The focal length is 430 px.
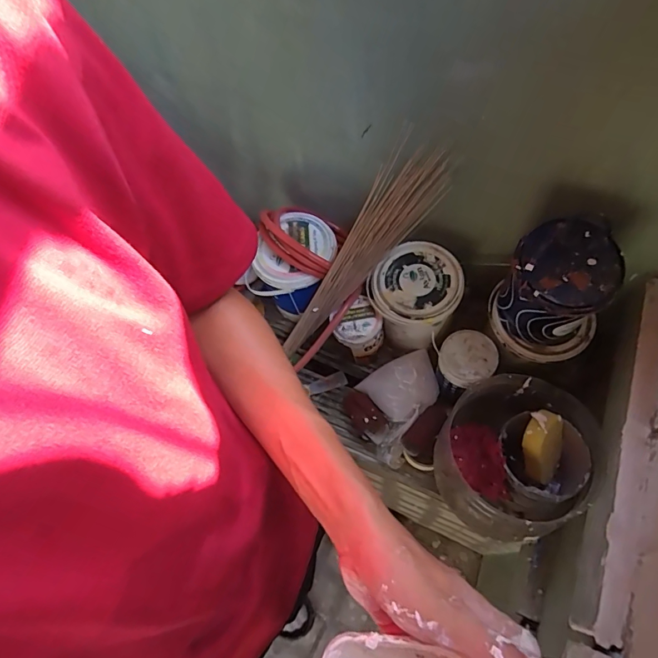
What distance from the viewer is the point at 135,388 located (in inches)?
8.76

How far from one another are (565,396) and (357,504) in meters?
0.538

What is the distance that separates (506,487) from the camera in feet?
2.249

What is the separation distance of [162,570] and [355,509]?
12.4cm

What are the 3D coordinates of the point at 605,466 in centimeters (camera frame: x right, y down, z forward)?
(40.5, 20.0, 60.1)

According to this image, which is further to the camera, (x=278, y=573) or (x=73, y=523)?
(x=278, y=573)

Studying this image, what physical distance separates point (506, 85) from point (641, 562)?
64.9 cm

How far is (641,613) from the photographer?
0.484 meters

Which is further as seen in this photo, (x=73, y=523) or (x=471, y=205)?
(x=471, y=205)

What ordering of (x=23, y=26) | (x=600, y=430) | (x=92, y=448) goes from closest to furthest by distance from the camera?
(x=23, y=26) < (x=92, y=448) < (x=600, y=430)

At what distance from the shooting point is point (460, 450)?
731 mm

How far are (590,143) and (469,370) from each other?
1.339ft

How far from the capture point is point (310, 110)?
2.573 feet

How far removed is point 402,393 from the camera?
836 millimetres

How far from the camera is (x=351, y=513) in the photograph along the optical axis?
0.919ft

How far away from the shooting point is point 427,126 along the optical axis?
0.696 m

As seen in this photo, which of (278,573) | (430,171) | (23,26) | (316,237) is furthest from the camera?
(316,237)

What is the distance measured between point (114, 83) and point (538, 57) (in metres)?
0.525

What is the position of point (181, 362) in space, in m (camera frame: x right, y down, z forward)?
(-0.089, 0.020, 0.269)

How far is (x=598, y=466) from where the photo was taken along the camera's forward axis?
0.612m

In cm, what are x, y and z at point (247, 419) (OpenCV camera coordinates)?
(-6.5, 7.3, 35.4)

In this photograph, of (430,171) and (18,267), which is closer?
(18,267)

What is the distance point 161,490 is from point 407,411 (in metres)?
0.640
